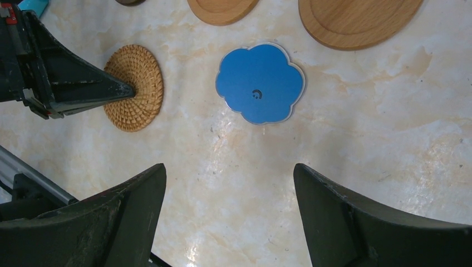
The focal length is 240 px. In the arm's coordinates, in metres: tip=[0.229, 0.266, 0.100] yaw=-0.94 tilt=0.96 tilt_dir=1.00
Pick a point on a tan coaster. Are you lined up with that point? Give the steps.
Tan coaster: pixel (132, 65)
Going straight down, the gripper lands at: (273, 157)
Gap right in the image ≈ -0.175 m
Gap up in the image ≈ 0.106 m
Image right, in the arm's axes = (cos(yaw), sin(yaw)) = (cos(-0.94), sin(-0.94)) = (0.590, -0.808)
Image up, in the arm's axes = (-sin(yaw), cos(yaw)) = (0.808, 0.590)
Move = gap right × image right + gap up × image up = -0.175 × (0.590, -0.808) + 0.106 × (0.808, 0.590) = (-0.018, 0.204) m
Goal = tip + move = (0.229, 0.266) + (-0.018, 0.204) = (0.211, 0.470) m
Length of the move = √((-0.018)² + 0.204²) = 0.205 m
Lined up (within 0.02 m)? 0.205 ≥ 0.02, so no
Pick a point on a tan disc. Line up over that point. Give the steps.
Tan disc: pixel (349, 24)
Going straight down, the gripper lands at: (273, 157)
Gap right in the image ≈ 0.066 m
Gap up in the image ≈ 0.109 m
Image right, in the arm's axes = (cos(yaw), sin(yaw)) = (cos(-0.94), sin(-0.94)) = (0.590, -0.808)
Image up, in the arm's axes = (-sin(yaw), cos(yaw)) = (0.808, 0.590)
Move = gap right × image right + gap up × image up = 0.066 × (0.590, -0.808) + 0.109 × (0.808, 0.590) = (0.127, 0.011) m
Goal = tip + move = (0.229, 0.266) + (0.127, 0.011) = (0.356, 0.277) m
Length of the move = √(0.127² + 0.011²) = 0.127 m
Lined up before moving (within 0.02 m)? 0.127 ≥ 0.02, so no
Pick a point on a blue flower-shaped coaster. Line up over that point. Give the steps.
Blue flower-shaped coaster: pixel (259, 79)
Going straight down, the gripper lands at: (273, 157)
Gap right in the image ≈ -0.012 m
Gap up in the image ≈ 0.074 m
Image right, in the arm's axes = (cos(yaw), sin(yaw)) = (cos(-0.94), sin(-0.94)) = (0.590, -0.808)
Image up, in the arm's axes = (-sin(yaw), cos(yaw)) = (0.808, 0.590)
Move = gap right × image right + gap up × image up = -0.012 × (0.590, -0.808) + 0.074 × (0.808, 0.590) = (0.053, 0.053) m
Goal = tip + move = (0.229, 0.266) + (0.053, 0.053) = (0.282, 0.319) m
Length of the move = √(0.053² + 0.053²) = 0.075 m
Lined up before moving (within 0.02 m)? 0.075 ≥ 0.02, so no
